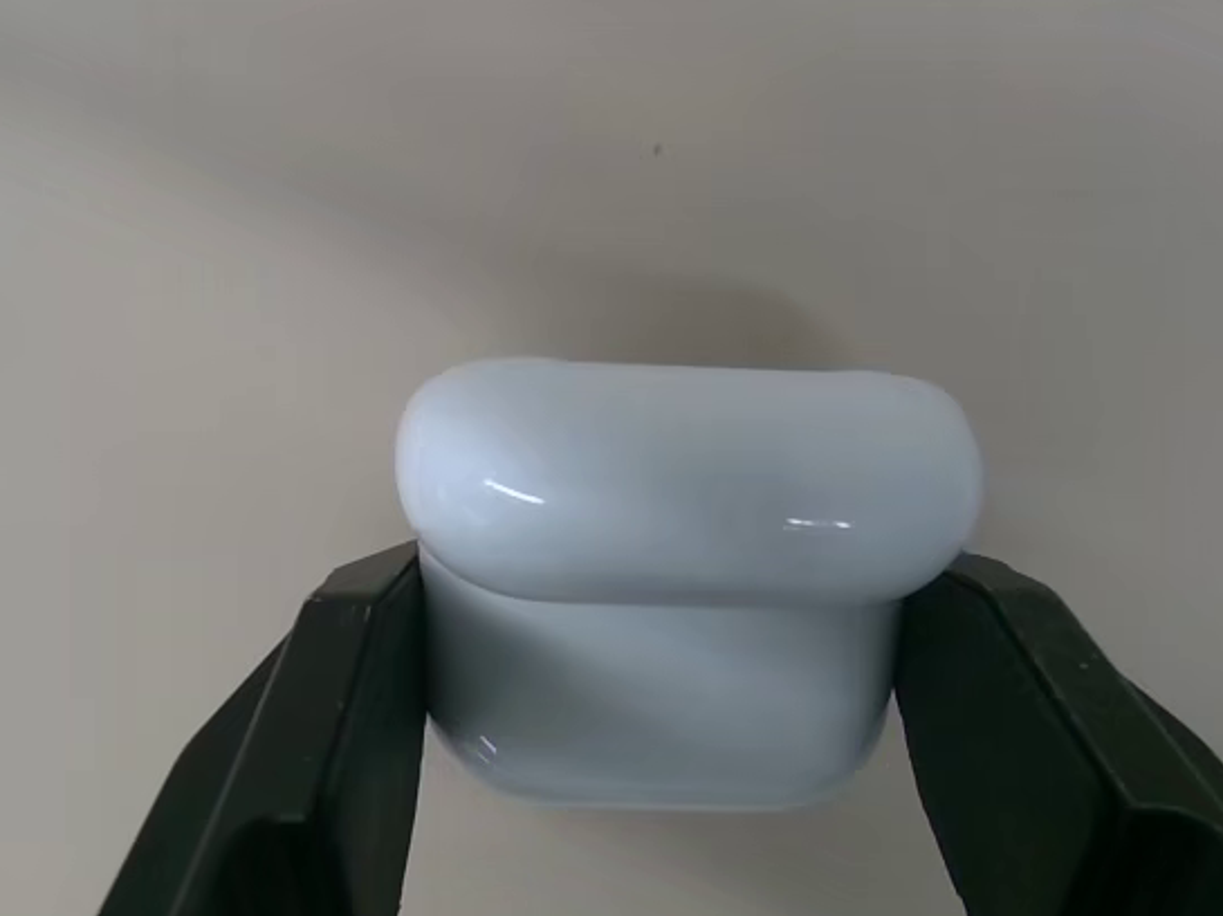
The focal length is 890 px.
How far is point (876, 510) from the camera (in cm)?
7.3
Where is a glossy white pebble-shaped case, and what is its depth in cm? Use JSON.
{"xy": [674, 557], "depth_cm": 7.4}
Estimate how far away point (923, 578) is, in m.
0.08
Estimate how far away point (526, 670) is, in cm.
8.5
